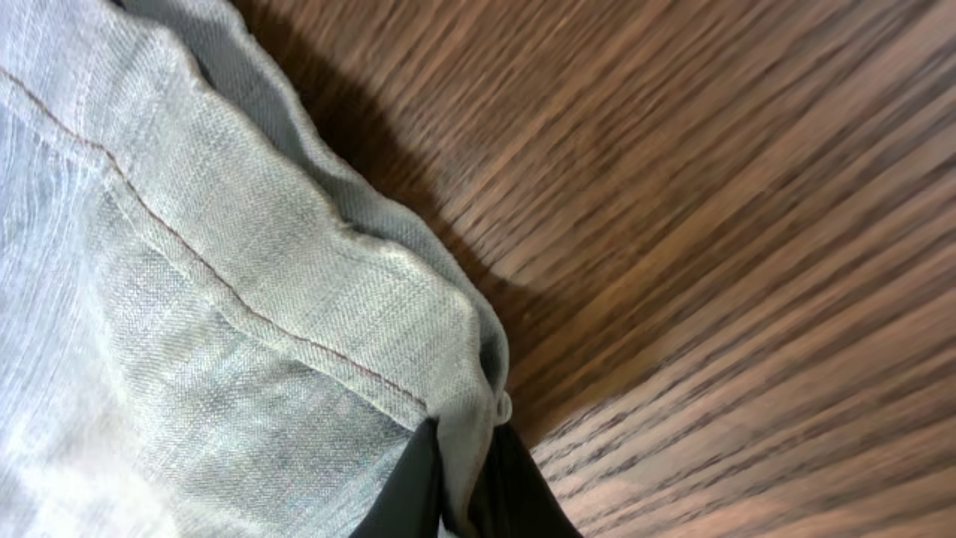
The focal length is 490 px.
What is the two-direction offset between the gripper axis and the denim hem at [299, 299]? -> Approximately 32 millimeters to the left and 29 millimeters up.
What's the along-axis gap between the gripper tips and the denim hem at [299, 299]? -> 6 millimeters more.
